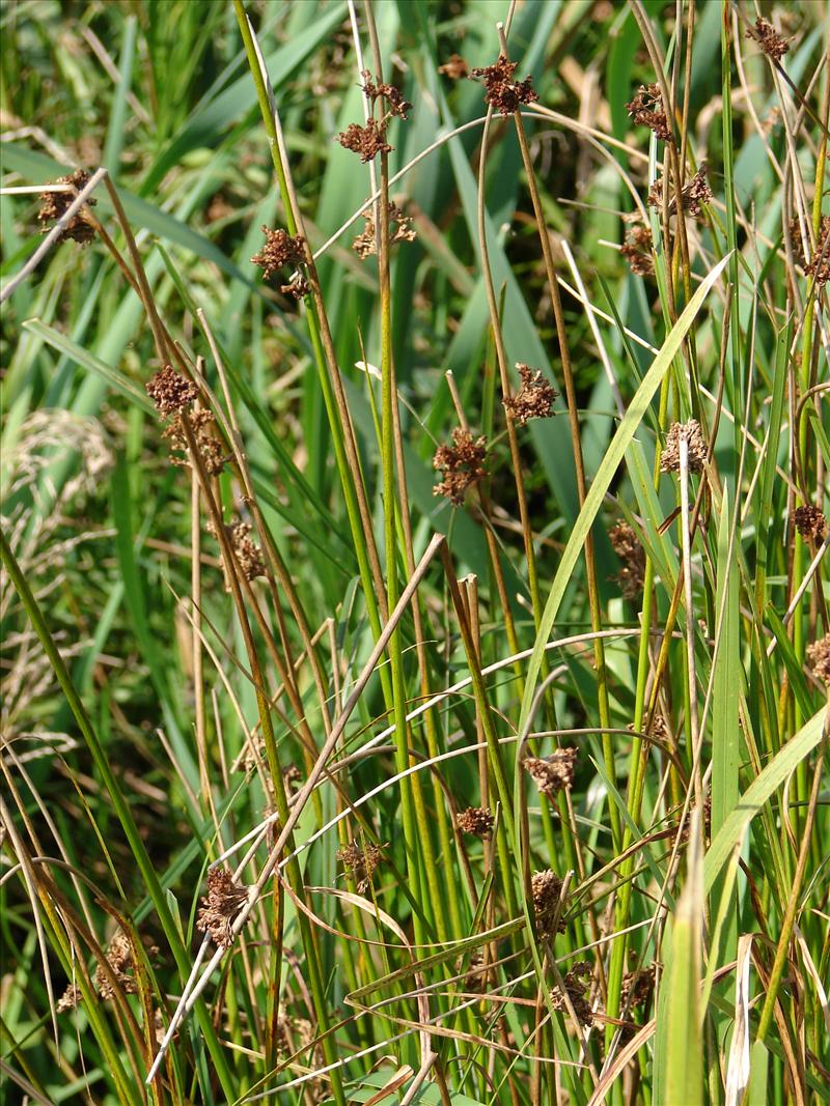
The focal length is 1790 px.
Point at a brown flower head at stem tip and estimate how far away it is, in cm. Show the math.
Position in the image: (220, 907)
Edge pixels: (216, 944), (226, 869)
Apparent size = sqrt((226 - 216)**2 + (944 - 869)**2) = 76 px
Real size ~ 2.9 cm
Depth = focal length * real size / apparent size = 1790 * 2.9 / 76 = 68.3 cm
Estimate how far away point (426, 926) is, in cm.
75.7
